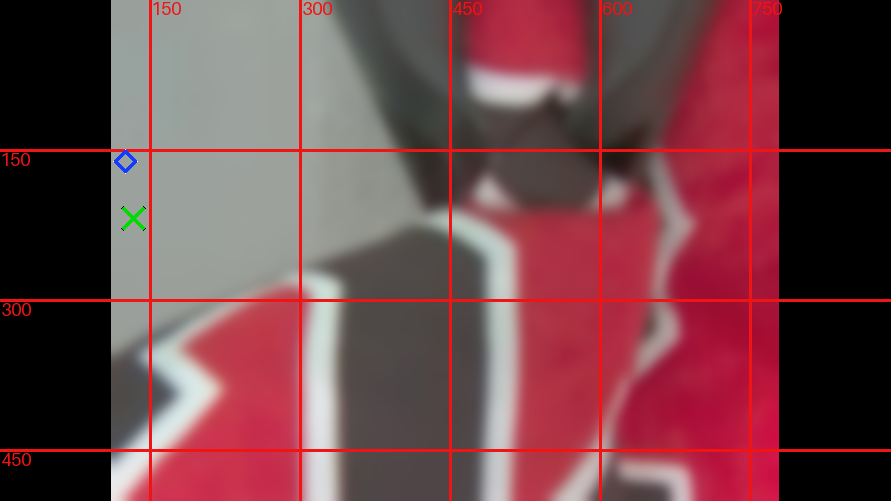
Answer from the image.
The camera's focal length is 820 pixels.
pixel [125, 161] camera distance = 742 millimetres
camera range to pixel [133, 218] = 735 millimetres
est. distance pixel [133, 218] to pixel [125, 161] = 50 millimetres
